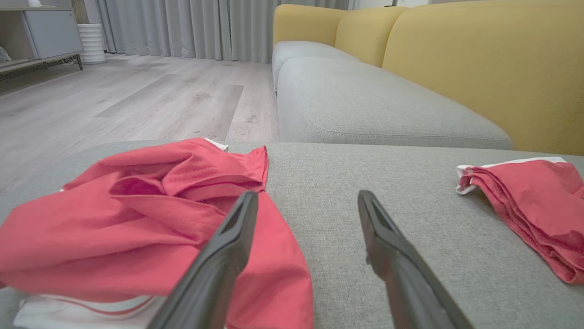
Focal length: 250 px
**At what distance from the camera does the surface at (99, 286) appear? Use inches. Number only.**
4.2

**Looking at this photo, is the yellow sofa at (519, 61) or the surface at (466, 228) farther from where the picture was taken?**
yellow sofa at (519, 61)

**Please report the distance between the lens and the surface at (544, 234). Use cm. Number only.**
18.0

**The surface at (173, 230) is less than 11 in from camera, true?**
yes

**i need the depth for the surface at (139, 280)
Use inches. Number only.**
4.3

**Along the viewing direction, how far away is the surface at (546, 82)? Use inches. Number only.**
22.5

